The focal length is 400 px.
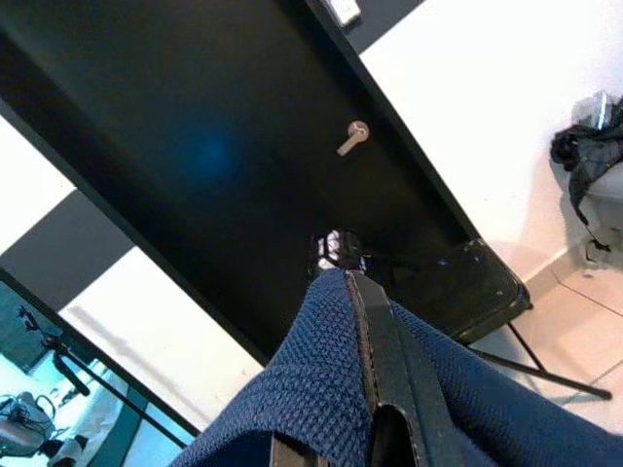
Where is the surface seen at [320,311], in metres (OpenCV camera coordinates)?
(0.002, 0.018, 0.083)

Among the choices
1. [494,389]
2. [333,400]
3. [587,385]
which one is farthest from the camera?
[587,385]

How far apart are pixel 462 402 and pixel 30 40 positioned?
128.7 cm

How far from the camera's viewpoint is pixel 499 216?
118.3 centimetres

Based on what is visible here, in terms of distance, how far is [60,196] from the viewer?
1.107m

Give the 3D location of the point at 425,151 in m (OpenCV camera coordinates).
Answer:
(0.328, -0.223, 1.126)

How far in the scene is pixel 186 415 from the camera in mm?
1355

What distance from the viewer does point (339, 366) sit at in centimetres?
6.9

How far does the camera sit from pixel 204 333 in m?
1.273

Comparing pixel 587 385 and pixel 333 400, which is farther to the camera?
pixel 587 385

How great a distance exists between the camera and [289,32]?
1032 mm

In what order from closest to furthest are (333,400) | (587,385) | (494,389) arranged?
(333,400) → (494,389) → (587,385)

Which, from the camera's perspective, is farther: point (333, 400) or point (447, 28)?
point (447, 28)

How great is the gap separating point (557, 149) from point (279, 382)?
4.247 feet

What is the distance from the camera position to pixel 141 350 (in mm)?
1273

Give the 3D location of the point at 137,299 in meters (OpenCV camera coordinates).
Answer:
(-0.541, 0.219, 1.220)

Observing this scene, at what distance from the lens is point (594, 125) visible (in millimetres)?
1079

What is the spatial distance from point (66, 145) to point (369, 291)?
1.214 metres

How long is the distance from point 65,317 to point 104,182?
0.461 meters

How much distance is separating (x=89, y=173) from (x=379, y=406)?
122.9cm

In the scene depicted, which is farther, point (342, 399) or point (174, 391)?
point (174, 391)

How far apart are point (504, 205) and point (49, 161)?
1306mm

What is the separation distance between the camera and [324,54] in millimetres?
1051
